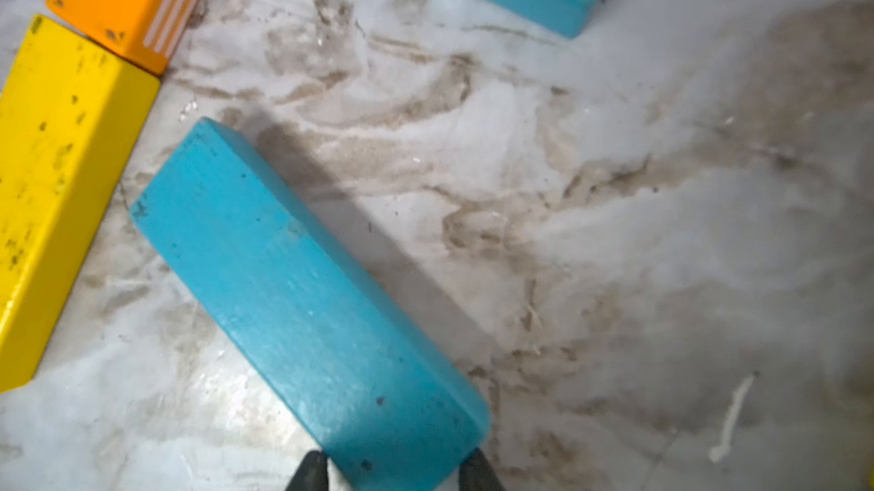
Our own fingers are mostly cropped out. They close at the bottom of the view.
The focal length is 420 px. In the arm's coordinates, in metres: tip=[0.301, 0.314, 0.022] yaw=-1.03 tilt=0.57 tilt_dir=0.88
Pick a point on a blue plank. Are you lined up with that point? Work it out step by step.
Blue plank: pixel (397, 417)
Spot straight below the gripper: (397, 474)
Offset right in the image ≈ 0.002 m
Offset up in the image ≈ 0.015 m
Image right, in the arm's axes = (cos(yaw), sin(yaw)) = (cos(-1.03), sin(-1.03)) = (0.515, -0.857)
Image up, in the arm's axes = (-sin(yaw), cos(yaw)) = (0.857, 0.515)
Move = offset right × image right + offset up × image up = 0.002 × (0.515, -0.857) + 0.015 × (0.857, 0.515) = (0.014, 0.006) m
Target = tip + move = (0.301, 0.314) + (0.014, 0.006) = (0.315, 0.320) m
Distance to move = √(0.014² + 0.006²) = 0.015 m
Lined up (within 0.02 m)? 0.015 < 0.02, so yes
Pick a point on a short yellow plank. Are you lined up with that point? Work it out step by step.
Short yellow plank: pixel (75, 102)
Spot straight below the gripper: (397, 474)
Offset right in the image ≈ -0.077 m
Offset up in the image ≈ 0.080 m
Image right, in the arm's axes = (cos(yaw), sin(yaw)) = (cos(-1.03), sin(-1.03)) = (0.515, -0.857)
Image up, in the arm's axes = (-sin(yaw), cos(yaw)) = (0.857, 0.515)
Move = offset right × image right + offset up × image up = -0.077 × (0.515, -0.857) + 0.080 × (0.857, 0.515) = (0.029, 0.107) m
Target = tip + move = (0.301, 0.314) + (0.029, 0.107) = (0.330, 0.421) m
Distance to move = √(0.029² + 0.107²) = 0.111 m
Lined up (within 0.02 m)? 0.111 ≥ 0.02, so no
